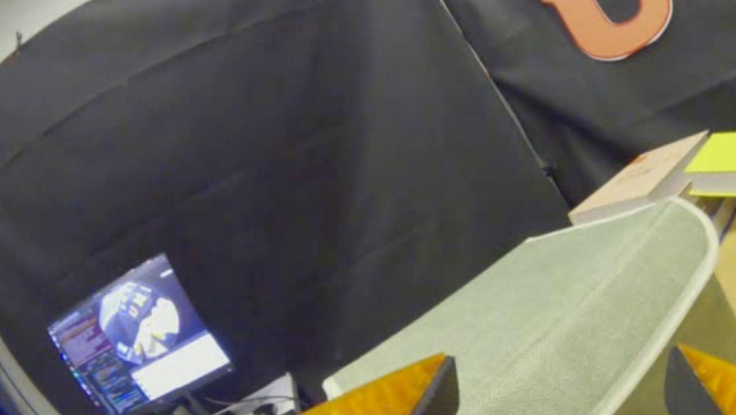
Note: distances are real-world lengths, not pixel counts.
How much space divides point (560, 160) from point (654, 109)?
13.68 inches

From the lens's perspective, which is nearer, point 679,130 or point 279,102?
point 679,130

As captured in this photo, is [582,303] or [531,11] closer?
[582,303]

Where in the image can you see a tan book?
[636,181]

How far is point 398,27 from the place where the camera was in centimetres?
116.5

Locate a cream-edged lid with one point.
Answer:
(563, 313)

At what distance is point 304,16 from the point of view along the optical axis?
3.779 feet

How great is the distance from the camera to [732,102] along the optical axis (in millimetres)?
586

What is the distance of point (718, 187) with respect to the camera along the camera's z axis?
15.89 inches

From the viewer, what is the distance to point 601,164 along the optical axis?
981 millimetres

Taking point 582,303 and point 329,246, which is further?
point 329,246

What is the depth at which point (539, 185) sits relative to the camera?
108.1 cm

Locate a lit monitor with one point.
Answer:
[138,337]

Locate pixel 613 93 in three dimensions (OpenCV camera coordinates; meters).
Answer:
(0.562, -0.316, 0.848)

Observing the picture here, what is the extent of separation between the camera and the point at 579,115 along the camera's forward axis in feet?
3.12

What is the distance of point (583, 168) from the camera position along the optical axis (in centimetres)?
104.1

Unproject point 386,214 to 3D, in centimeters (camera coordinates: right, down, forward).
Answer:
(4.6, 2.0, 106.8)

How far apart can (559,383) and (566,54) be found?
3.319 ft

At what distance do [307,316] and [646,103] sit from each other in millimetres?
999

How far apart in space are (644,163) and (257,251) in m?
0.89
